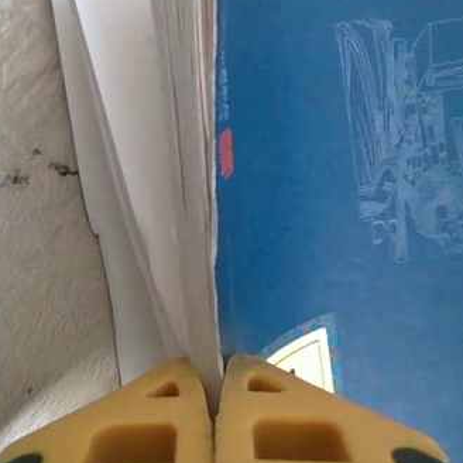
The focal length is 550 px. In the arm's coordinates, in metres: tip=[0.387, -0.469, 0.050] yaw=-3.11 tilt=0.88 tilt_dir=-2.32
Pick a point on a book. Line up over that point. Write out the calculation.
Book: at (369, 174)
Where the gripper would land: (136, 364)
Offset right in the image ≈ 0.041 m
Offset up in the image ≈ 0.040 m
Image right, in the arm's axes = (cos(yaw), sin(yaw)) = (cos(-3.11), sin(-3.11)) = (-1.000, -0.032)
Image up, in the arm's axes = (-sin(yaw), cos(yaw)) = (0.032, -1.000)
Move = offset right × image right + offset up × image up = 0.041 × (-1.000, -0.032) + 0.040 × (0.032, -1.000) = (-0.040, -0.041) m
Target = tip + move = (0.387, -0.469) + (-0.040, -0.041) = (0.347, -0.510) m
Length of the move = √((-0.040)² + (-0.041)²) = 0.057 m
Lined up before the move (within 0.02 m)? 0.057 ≥ 0.02, so no
